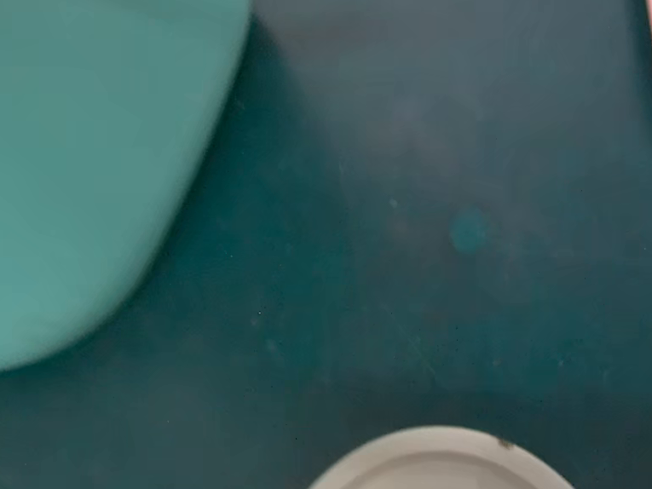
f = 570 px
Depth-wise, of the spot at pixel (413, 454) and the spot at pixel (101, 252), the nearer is the spot at pixel (413, 454).
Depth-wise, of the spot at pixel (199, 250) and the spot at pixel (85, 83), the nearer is the spot at pixel (85, 83).
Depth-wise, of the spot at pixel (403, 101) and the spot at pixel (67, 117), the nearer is the spot at pixel (67, 117).
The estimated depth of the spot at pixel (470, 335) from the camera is 15.5cm.
